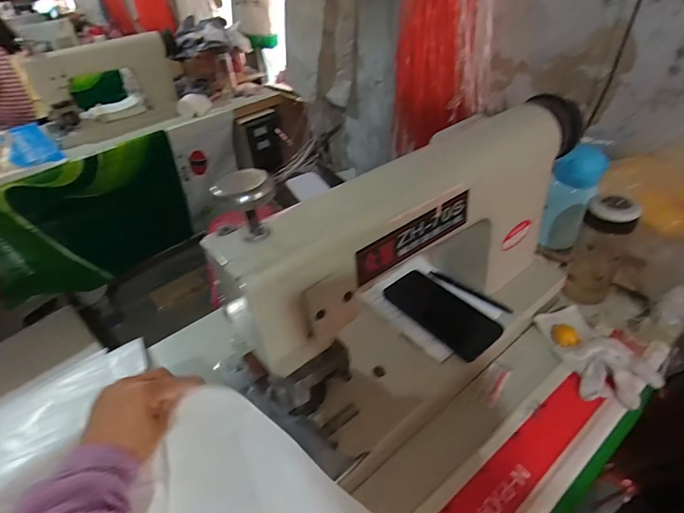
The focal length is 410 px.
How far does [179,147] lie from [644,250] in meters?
1.560

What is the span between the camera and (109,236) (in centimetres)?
163.7

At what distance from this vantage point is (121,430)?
369 mm

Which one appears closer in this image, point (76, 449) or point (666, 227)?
point (76, 449)

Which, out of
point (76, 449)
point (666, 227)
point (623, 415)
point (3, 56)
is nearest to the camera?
point (76, 449)

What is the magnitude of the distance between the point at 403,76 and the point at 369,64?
437 millimetres

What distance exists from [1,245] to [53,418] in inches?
47.15

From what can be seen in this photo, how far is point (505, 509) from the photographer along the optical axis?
1.431ft

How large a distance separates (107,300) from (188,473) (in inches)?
65.38

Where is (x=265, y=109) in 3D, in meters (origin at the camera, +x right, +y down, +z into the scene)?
(-0.322, -0.615, 1.699)

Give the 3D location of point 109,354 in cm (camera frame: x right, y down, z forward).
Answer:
(-34.9, 14.8, 61.1)

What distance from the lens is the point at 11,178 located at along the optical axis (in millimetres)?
1289

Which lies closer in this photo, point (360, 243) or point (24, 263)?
point (360, 243)

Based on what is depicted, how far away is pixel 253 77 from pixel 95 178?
3.324 ft

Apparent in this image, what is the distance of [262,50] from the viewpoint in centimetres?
216.2

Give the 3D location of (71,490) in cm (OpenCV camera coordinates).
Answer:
(-20.6, 17.8, 30.9)

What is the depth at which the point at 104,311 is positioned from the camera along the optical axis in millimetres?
1793

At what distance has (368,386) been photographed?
1.682 feet

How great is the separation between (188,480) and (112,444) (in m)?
0.086

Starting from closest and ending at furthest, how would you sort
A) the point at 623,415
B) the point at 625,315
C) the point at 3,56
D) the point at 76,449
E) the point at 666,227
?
the point at 76,449 < the point at 623,415 < the point at 625,315 < the point at 666,227 < the point at 3,56

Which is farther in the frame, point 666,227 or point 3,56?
point 3,56

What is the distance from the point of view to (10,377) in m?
1.372

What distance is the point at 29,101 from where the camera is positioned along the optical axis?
2.118 meters
